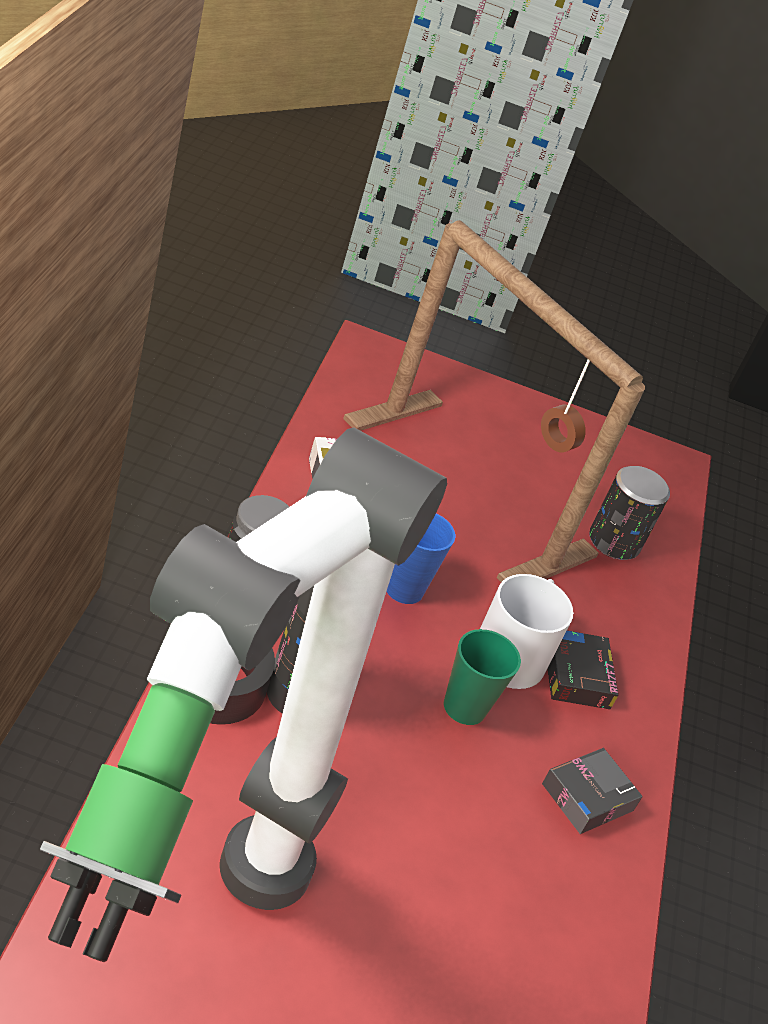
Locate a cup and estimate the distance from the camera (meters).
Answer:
(422, 563), 1.630 meters

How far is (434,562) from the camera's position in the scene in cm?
163.4

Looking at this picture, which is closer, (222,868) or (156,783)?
(156,783)

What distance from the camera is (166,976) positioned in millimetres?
1255

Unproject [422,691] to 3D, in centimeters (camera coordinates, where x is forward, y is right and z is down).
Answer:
(158.9, 4.4, 20.6)

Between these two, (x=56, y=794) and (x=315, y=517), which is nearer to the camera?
(x=315, y=517)

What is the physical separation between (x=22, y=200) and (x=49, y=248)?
144 mm

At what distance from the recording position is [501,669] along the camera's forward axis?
1564 mm

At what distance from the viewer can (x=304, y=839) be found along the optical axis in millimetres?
1252

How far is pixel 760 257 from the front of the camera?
13.305ft

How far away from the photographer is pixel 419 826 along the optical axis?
4.754ft

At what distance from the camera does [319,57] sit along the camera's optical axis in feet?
13.683

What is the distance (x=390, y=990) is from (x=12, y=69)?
945 mm

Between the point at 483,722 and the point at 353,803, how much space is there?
20.5 centimetres

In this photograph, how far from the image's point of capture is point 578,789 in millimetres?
1503

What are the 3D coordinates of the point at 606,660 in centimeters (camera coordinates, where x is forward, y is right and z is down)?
(166.3, 26.7, 17.8)

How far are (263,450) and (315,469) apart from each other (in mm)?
1240

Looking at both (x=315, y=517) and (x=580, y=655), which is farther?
(x=580, y=655)
